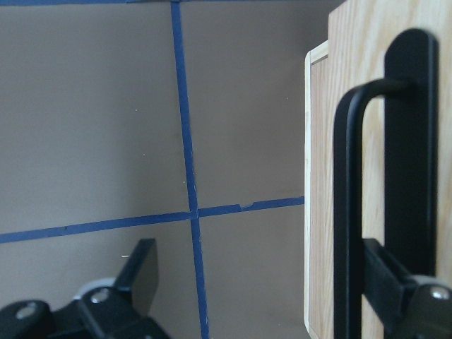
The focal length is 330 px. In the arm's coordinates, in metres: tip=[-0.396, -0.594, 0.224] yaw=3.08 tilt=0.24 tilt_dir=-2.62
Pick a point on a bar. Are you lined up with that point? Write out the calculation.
Bar: at (346, 212)
Spot straight below the gripper: (208, 188)
Error right in the image ≈ 0.032 m
Error up in the image ≈ 0.022 m, ignoring height (the point only appears below the landing spot because of the viewpoint)
Image right, in the arm's axes = (cos(yaw), sin(yaw)) = (cos(3.08), sin(3.08)) = (-0.998, 0.062)
Image up, in the arm's axes = (-sin(yaw), cos(yaw)) = (-0.062, -0.998)
Move = error right × image right + error up × image up = 0.032 × (-0.998, 0.062) + 0.022 × (-0.062, -0.998) = (-0.033, -0.020) m
Goal = tip + move = (-0.396, -0.594) + (-0.033, -0.020) = (-0.429, -0.614) m
Distance to move = √((-0.033)² + (-0.020)²) = 0.039 m
Lined up (within 0.02 m)? 0.039 ≥ 0.02, so no
